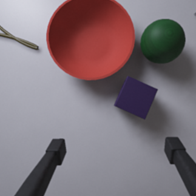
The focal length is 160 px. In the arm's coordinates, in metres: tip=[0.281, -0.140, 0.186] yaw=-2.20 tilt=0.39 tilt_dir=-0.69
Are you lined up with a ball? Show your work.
Ball: pixel (163, 40)
Spot straight below the gripper: (112, 126)
Error right in the image ≈ 0.060 m
Error up in the image ≈ 0.105 m
Image right, in the arm's axes = (cos(yaw), sin(yaw)) = (cos(-2.20), sin(-2.20)) = (-0.589, -0.808)
Image up, in the arm's axes = (-sin(yaw), cos(yaw)) = (0.808, -0.589)
Move = error right × image right + error up × image up = 0.060 × (-0.589, -0.808) + 0.105 × (0.808, -0.589) = (0.050, -0.110) m
Target = tip + move = (0.281, -0.140) + (0.050, -0.110) = (0.331, -0.250) m
Distance to move = √(0.050² + (-0.110)²) = 0.121 m
Lined up (within 0.02 m)? 0.121 ≥ 0.02, so no
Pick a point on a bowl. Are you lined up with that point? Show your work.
Bowl: pixel (90, 36)
Spot straight below the gripper: (112, 126)
Error right in the image ≈ -0.030 m
Error up in the image ≈ 0.133 m
Image right, in the arm's axes = (cos(yaw), sin(yaw)) = (cos(-2.20), sin(-2.20)) = (-0.589, -0.808)
Image up, in the arm's axes = (-sin(yaw), cos(yaw)) = (0.808, -0.589)
Move = error right × image right + error up × image up = -0.030 × (-0.589, -0.808) + 0.133 × (0.808, -0.589) = (0.125, -0.054) m
Target = tip + move = (0.281, -0.140) + (0.125, -0.054) = (0.406, -0.194) m
Distance to move = √(0.125² + (-0.054)²) = 0.136 m
Lined up (within 0.02 m)? 0.136 ≥ 0.02, so no
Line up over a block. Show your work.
Block: pixel (136, 97)
Spot straight below the gripper: (112, 126)
Error right in the image ≈ 0.029 m
Error up in the image ≈ 0.041 m
Image right, in the arm's axes = (cos(yaw), sin(yaw)) = (cos(-2.20), sin(-2.20)) = (-0.589, -0.808)
Image up, in the arm's axes = (-sin(yaw), cos(yaw)) = (0.808, -0.589)
Move = error right × image right + error up × image up = 0.029 × (-0.589, -0.808) + 0.041 × (0.808, -0.589) = (0.016, -0.048) m
Target = tip + move = (0.281, -0.140) + (0.016, -0.048) = (0.297, -0.188) m
Distance to move = √(0.016² + (-0.048)²) = 0.051 m
Lined up already (within 0.02 m)? 0.051 ≥ 0.02, so no
